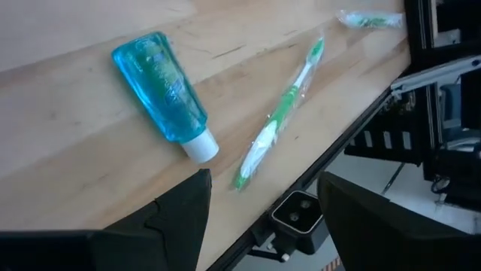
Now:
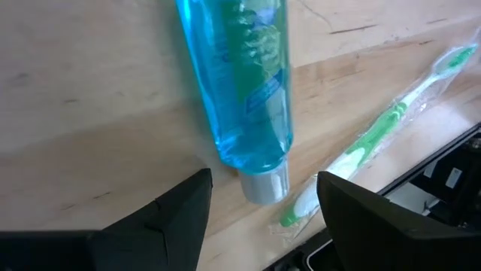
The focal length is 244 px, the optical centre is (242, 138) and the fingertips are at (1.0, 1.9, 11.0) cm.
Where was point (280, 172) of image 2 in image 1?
[206, 136]
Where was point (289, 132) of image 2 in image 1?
[202, 112]
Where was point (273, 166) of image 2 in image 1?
[198, 133]
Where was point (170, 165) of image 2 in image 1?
[140, 151]
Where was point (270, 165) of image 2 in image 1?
[196, 132]
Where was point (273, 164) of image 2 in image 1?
[197, 131]
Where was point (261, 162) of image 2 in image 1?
[189, 131]
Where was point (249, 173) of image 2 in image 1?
[186, 142]
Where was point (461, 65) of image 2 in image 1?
[320, 52]
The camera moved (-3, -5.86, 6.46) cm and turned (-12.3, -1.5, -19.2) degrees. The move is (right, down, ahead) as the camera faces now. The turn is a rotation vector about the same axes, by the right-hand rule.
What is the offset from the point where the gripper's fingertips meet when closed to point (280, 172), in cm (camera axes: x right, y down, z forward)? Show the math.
Same point in image 1: (206, 136)
Lens distortion: small
Without the rotation = (206, 136) rotated by (12.3, 1.5, 19.2) degrees = (223, 73)
Disparity in y = 73 - 172 = -99 px
Pixels from centre = 73 - 138 = -65 px
Depth = (focal length * move down - pixels from centre * move ahead) / disparity = (244 * (-5.86) - (-65) * 6.46) / (-99) = (-1429.84 - (-419.9)) / (-99) = -1009.94 / (-99) = 10.2 cm
Right of the camera = (x - centre x) * depth / focal length = (280 - 242) * 10.2 / 244 = 1.6 cm
Down from the camera = (y - centre y) * depth / focal length = (172 - 138) * 10.2 / 244 = 1.4 cm
From the fingertips = (right, down, depth) - fingertips = (1.6, 1.4, 10.2) - (1.0, 1.9, 11.0) = (0.6, -0.5, -0.8) cm
Between the fingers? yes
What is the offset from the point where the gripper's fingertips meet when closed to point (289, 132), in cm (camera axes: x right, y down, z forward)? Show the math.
Same point in image 1: (202, 112)
Lens distortion: small
Without the rotation = (202, 112) rotated by (12.3, 1.5, 19.2) degrees = (227, 47)
Disparity in y = 47 - 132 = -85 px
Pixels from centre = 47 - 138 = -91 px
Depth = (focal length * move down - pixels from centre * move ahead) / disparity = (244 * (-5.86) - (-91) * 6.46) / (-85) = (-1429.84 - (-587.86)) / (-85) = -841.98 / (-85) = 9.9 cm
Right of the camera = (x - centre x) * depth / focal length = (289 - 242) * 9.9 / 244 = 1.9 cm
Down from the camera = (y - centre y) * depth / focal length = (132 - 138) * 9.9 / 244 = -0.2 cm
From the fingertips = (right, down, depth) - fingertips = (1.9, -0.2, 9.9) - (1.0, 1.9, 11.0) = (0.9, -2.1, -1.1) cm
Between the fingers? no
